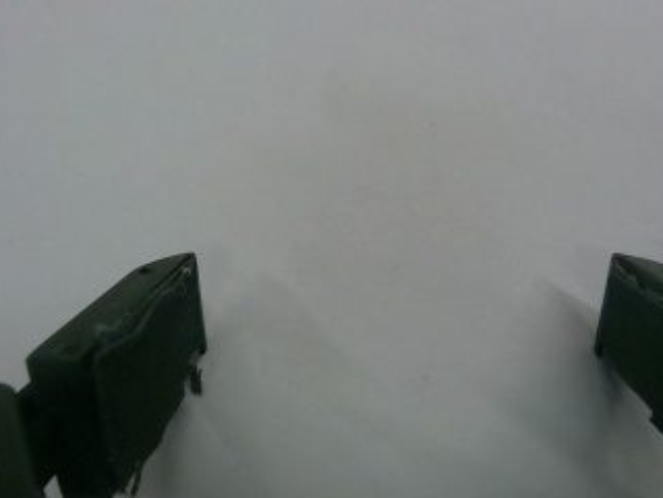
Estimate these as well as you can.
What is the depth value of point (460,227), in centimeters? 11.8 centimeters.
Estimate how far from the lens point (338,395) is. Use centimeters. 10.1 centimeters.
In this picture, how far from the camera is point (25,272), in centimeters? 11.8 centimeters.
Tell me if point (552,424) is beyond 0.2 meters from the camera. No.
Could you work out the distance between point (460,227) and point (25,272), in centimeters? 11.2 centimeters.
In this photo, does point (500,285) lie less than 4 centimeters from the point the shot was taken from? No.
